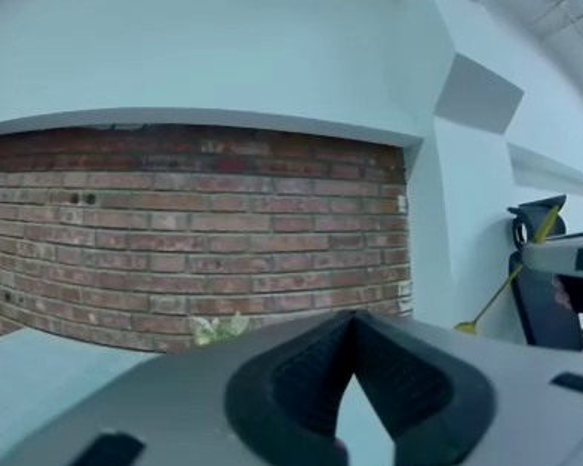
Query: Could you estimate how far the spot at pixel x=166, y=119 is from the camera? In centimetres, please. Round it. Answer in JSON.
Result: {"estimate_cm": 59}
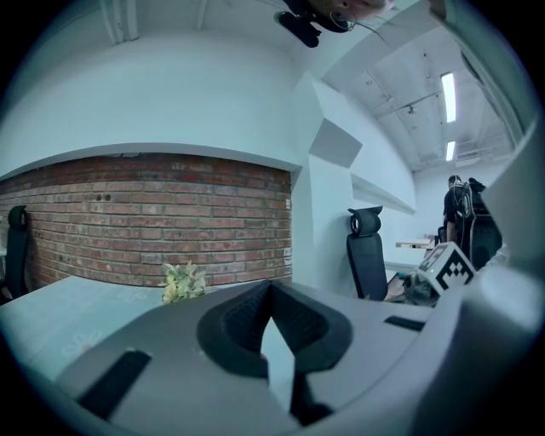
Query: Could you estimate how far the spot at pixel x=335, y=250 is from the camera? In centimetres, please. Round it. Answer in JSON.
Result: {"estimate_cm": 70}
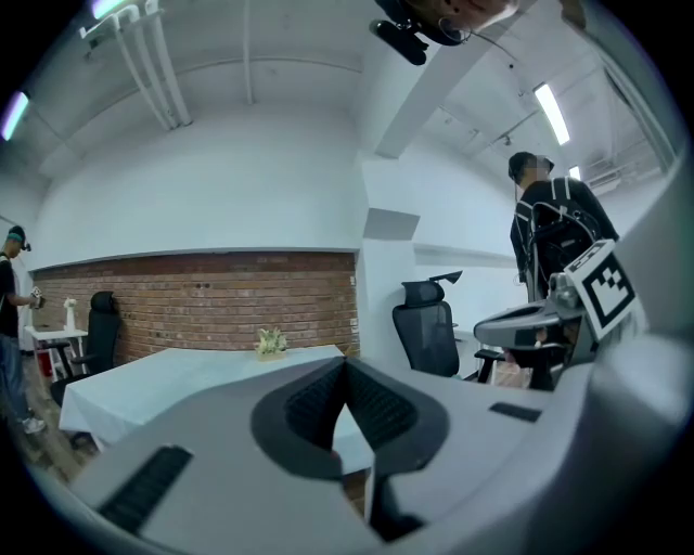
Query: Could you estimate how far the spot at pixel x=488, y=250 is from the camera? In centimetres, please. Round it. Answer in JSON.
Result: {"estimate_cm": 160}
